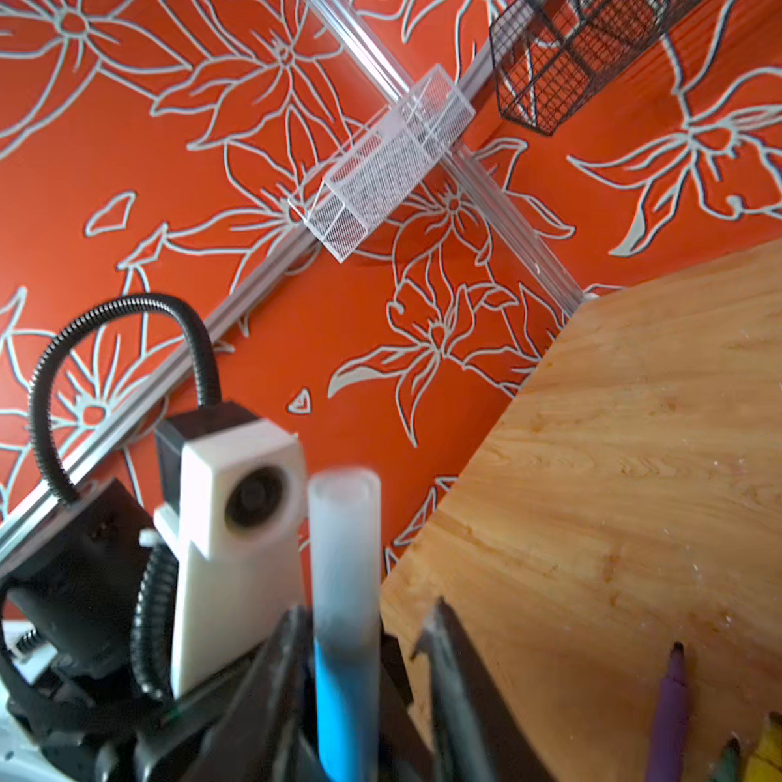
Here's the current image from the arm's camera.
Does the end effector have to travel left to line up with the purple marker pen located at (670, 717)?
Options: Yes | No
No
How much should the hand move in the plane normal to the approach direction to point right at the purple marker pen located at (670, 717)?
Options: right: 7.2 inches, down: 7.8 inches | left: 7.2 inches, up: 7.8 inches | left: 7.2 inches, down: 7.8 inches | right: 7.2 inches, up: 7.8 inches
right: 7.2 inches, down: 7.8 inches
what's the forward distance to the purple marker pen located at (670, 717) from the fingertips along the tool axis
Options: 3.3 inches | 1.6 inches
3.3 inches
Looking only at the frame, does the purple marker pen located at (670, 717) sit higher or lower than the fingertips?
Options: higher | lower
lower
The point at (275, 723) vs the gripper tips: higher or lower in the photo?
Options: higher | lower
lower
